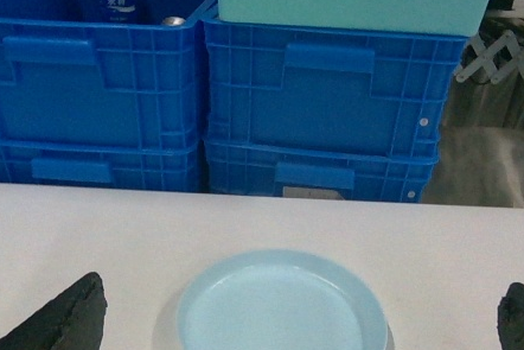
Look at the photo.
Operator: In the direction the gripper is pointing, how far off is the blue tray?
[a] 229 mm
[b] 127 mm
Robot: a
